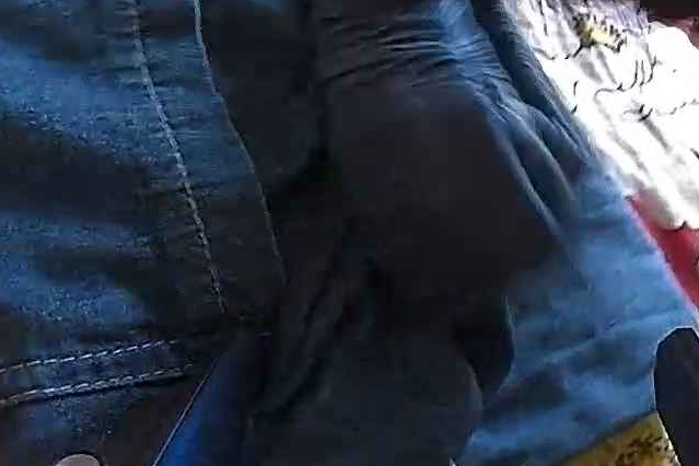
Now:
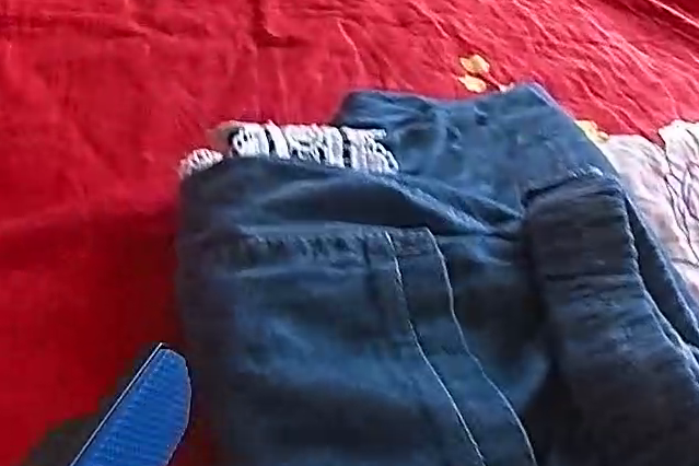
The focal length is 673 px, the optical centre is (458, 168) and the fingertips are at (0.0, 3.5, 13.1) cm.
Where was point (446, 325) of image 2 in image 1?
[187, 50]
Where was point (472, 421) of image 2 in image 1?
[198, 185]
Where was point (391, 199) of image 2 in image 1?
out of view
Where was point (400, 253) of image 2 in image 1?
out of view
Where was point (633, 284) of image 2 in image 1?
[435, 23]
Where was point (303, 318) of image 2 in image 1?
[1, 32]
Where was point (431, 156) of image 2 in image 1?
out of view
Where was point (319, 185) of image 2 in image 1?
out of view
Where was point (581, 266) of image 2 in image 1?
[369, 2]
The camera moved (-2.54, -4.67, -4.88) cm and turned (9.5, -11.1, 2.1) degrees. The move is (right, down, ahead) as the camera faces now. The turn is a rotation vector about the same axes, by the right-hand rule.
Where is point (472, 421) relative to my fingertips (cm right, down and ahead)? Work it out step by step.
Match in image 1: (198, 185)
Lens distortion: too large to triangulate
Depth by eye ~ 16.7 cm
Right of the camera ~ 0.3 cm
Down from the camera ~ 6.6 cm
Offset = (right, down, depth) - fingertips = (0.3, 6.6, 16.7) - (0.0, 3.5, 13.1) = (0.3, 3.1, 3.6) cm
Between the fingers? no
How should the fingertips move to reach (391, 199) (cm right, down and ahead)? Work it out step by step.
Match in image 1: out of view, so can't triangulate
Depth by eye ~ 20.7 cm
Right of the camera = (x - centre x) * depth / focal length = (391 - 458) * 20.7 / 673 = -2.1 cm
Down from the camera = (y - centre y) * depth / focal length = (199 - 168) * 20.7 / 673 = 1.0 cm
Offset = (right, down, depth) - fingertips = (-2.1, 1.0, 20.7) - (0.0, 3.5, 13.1) = (-2.1, -2.5, 7.6) cm
Between the fingers? no
